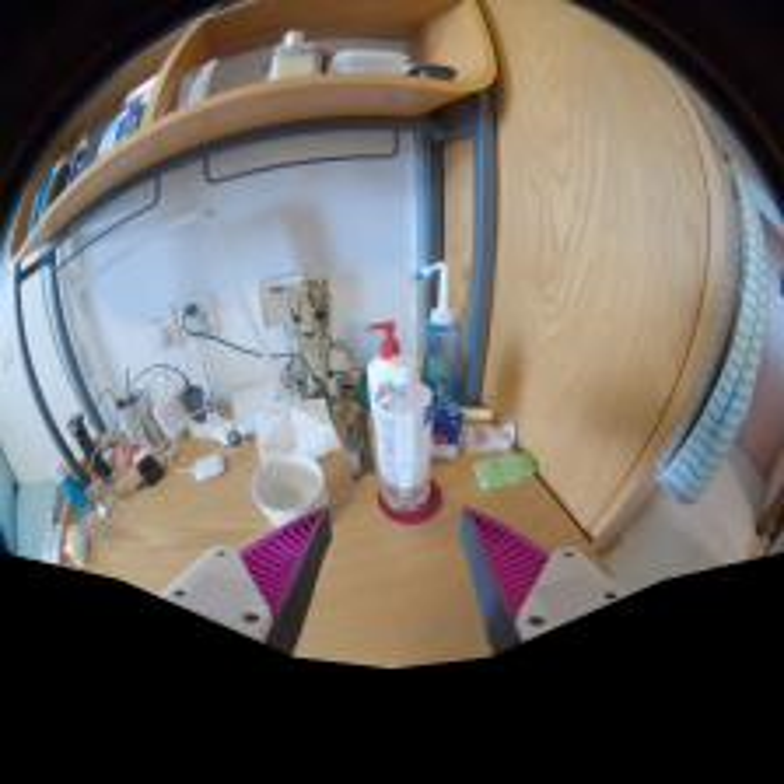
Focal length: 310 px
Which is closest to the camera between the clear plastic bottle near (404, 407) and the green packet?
the clear plastic bottle

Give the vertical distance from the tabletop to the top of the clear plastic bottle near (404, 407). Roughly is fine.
20 cm

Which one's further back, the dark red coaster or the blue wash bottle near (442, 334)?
the blue wash bottle

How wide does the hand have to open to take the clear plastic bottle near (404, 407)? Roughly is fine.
5 cm

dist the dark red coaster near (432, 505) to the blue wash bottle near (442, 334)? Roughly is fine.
26 cm

